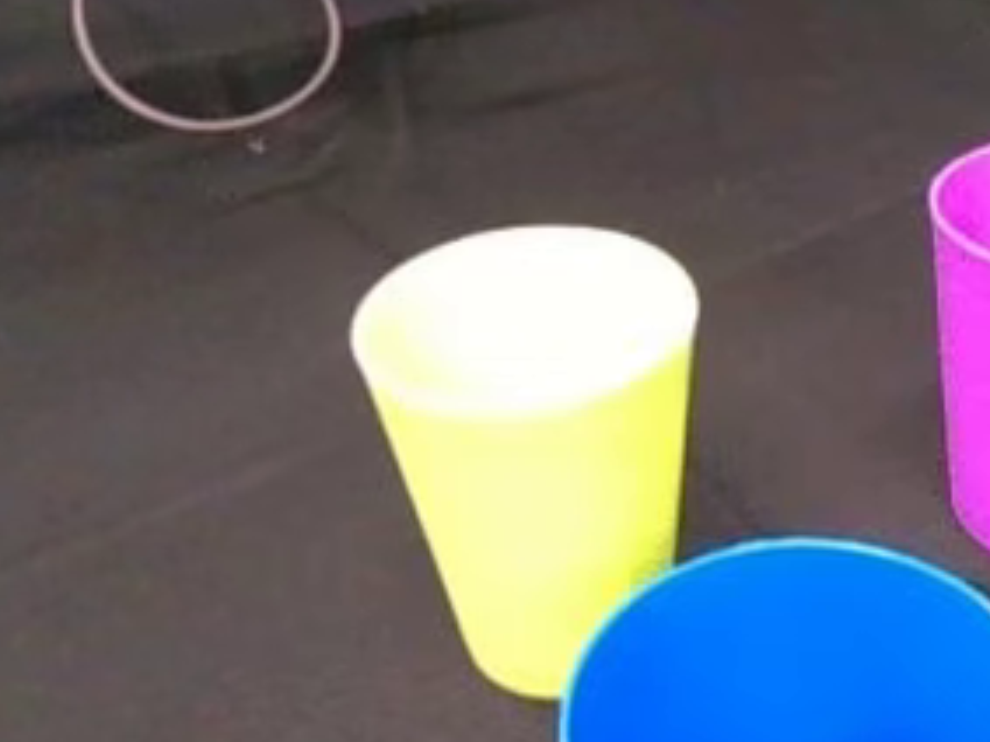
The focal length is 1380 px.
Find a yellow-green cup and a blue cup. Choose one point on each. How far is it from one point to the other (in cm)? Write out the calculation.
Yellow-green cup: at (533, 446), depth: about 23.3 cm
Blue cup: at (813, 698), depth: about 21.4 cm
Difference across the image: about 6.0 cm
Depth difference = 23.3 - 21.4 = 1.9 cm
Total distance = sqrt(difference across the image^2 + depth difference^2) = sqrt(6.0^2 + 1.9^2) = 6.3 cm
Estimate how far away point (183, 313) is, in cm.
41.7
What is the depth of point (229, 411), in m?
0.375
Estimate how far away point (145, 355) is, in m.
0.398
